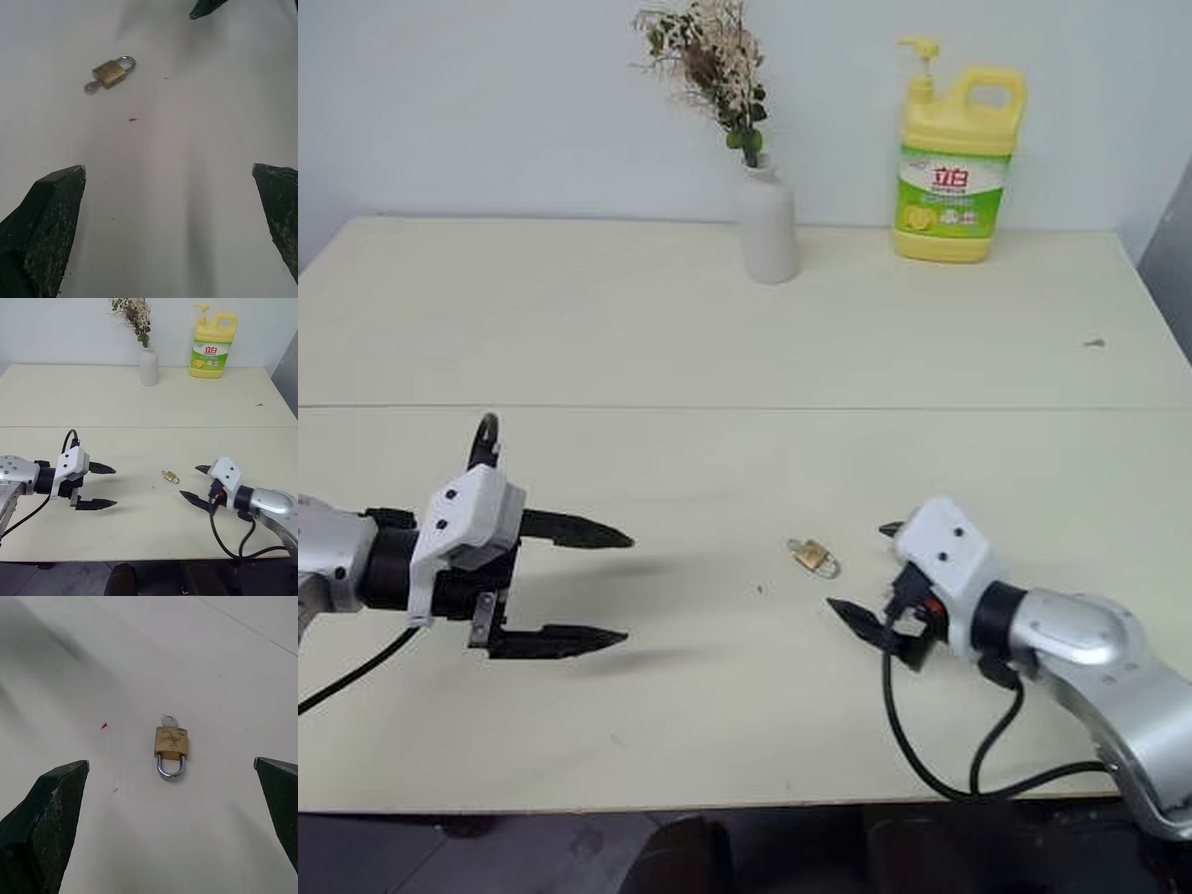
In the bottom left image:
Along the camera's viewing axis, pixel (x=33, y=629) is 27.0 cm out.
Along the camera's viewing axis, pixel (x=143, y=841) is 13.1 cm out.
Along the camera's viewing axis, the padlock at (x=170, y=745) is 17.2 cm out.
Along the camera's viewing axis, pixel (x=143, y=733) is 19.0 cm out.
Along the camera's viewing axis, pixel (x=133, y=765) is 17.3 cm out.
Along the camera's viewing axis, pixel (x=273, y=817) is 8.9 cm out.
